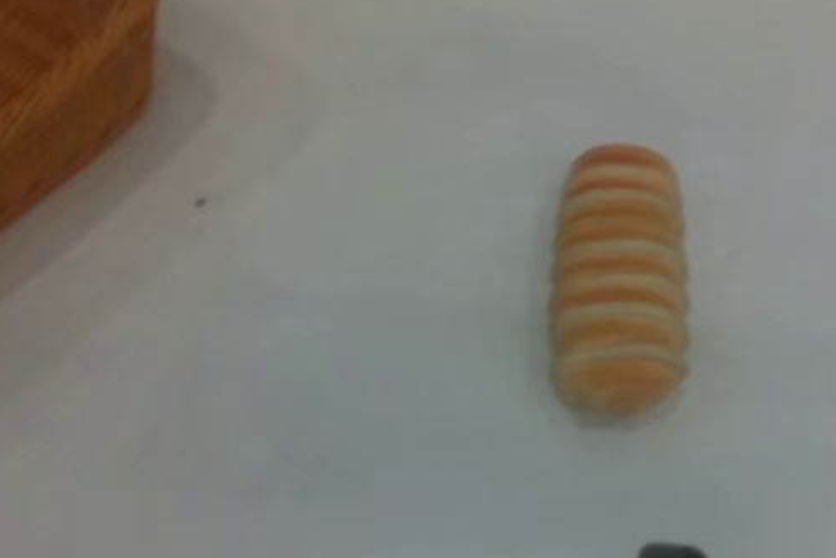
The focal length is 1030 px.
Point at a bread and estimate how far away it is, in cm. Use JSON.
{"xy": [619, 279], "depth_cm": 46.3}
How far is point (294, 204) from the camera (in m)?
0.547
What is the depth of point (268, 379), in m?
0.492
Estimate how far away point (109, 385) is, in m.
0.493
